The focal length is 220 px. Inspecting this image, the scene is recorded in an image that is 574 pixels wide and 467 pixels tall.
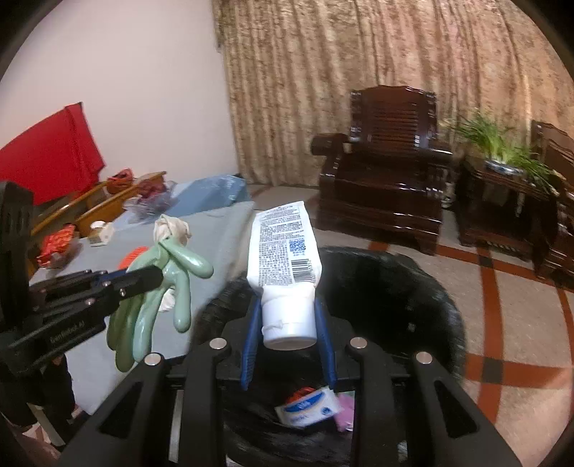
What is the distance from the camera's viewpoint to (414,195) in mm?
1021

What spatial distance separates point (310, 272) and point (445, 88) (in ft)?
6.49

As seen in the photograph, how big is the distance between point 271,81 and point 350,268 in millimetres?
2346

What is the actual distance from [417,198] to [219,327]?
1.13 meters

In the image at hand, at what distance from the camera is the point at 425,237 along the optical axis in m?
1.06

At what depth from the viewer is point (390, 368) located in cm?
6.1

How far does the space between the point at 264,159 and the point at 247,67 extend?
118.8cm

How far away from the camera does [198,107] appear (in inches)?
80.10

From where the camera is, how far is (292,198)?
7.024 ft

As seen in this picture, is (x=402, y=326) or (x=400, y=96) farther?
(x=400, y=96)

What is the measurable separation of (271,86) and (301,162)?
92.2 centimetres

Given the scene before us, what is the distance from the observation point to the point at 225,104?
2.33m

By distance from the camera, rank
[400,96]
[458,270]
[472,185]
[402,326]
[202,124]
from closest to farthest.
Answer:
[402,326] → [458,270] → [472,185] → [400,96] → [202,124]

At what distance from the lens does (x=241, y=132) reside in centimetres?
249.0

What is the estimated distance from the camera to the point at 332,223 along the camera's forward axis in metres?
1.48

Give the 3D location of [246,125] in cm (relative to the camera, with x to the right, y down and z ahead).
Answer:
(-48.1, -130.9, 240.5)

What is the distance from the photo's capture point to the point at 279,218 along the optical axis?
0.565 feet

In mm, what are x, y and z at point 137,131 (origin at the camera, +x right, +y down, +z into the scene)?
(-1365, -962, 1530)

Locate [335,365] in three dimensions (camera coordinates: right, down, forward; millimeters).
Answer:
(18, 48, 69)

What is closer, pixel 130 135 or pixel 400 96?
pixel 400 96

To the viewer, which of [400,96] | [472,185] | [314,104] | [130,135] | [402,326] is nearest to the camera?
[402,326]

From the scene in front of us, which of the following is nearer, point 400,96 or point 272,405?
point 272,405

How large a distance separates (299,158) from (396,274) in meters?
2.16
